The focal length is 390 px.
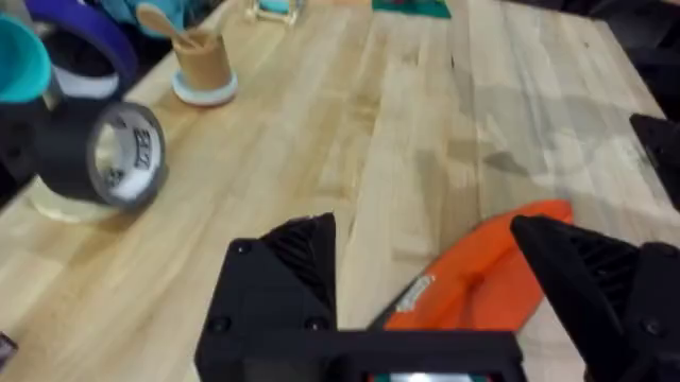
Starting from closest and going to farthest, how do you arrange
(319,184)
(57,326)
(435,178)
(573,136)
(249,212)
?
1. (57,326)
2. (249,212)
3. (319,184)
4. (435,178)
5. (573,136)

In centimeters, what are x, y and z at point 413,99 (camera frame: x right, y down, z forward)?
(11.2, -13.9, 56.3)

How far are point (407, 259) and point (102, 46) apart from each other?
0.32m

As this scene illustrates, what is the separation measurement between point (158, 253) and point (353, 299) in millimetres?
178

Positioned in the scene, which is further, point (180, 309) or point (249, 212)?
point (249, 212)

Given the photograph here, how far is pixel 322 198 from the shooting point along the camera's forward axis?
16.23 inches

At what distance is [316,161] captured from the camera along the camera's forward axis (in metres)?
0.45

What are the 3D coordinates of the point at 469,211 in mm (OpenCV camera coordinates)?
(146, 18, 427)

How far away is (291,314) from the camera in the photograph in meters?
0.11

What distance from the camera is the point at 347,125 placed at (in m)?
0.50

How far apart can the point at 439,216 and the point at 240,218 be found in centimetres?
20.8

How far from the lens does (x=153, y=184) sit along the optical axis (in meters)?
0.37

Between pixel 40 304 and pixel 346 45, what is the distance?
1.782 feet

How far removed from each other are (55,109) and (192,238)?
5.90 inches

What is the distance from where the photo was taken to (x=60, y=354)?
281mm

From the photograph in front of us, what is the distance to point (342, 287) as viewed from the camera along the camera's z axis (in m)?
0.34

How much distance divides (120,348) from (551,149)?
539 millimetres

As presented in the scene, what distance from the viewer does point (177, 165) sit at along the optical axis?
0.42 m

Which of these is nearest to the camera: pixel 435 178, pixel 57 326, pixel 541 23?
pixel 57 326

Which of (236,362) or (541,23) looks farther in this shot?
(541,23)

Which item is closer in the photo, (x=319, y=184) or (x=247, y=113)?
(x=319, y=184)

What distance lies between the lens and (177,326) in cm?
30.5

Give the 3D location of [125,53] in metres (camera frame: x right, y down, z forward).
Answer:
(-0.174, -0.117, 0.320)
